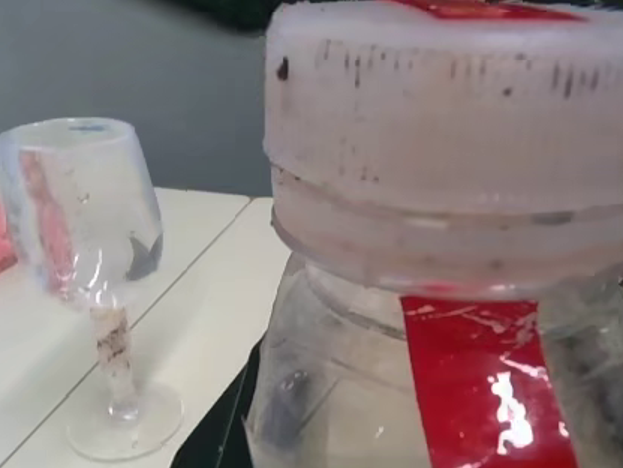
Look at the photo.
Question: Which of the two, pixel (98, 308) or pixel (228, 459), is further from the camera?
1) pixel (228, 459)
2) pixel (98, 308)
Answer: 2

Question: Depth reading at pixel (96, 197)?
1) 47.9 cm
2) 26.8 cm
Answer: 2

Question: Along the viewing direction, how far away is pixel (83, 212)?
1) 26.8 cm
2) 93.6 cm
3) 174.8 cm
4) 50.1 cm
Answer: 1

Question: Is pixel (163, 353) or is pixel (59, 245) the farther one from the camera?
1) pixel (163, 353)
2) pixel (59, 245)
Answer: 1

Question: Give the depth of pixel (143, 168) relative to the camera.
1) 28.4 cm
2) 16.0 cm
Answer: 1

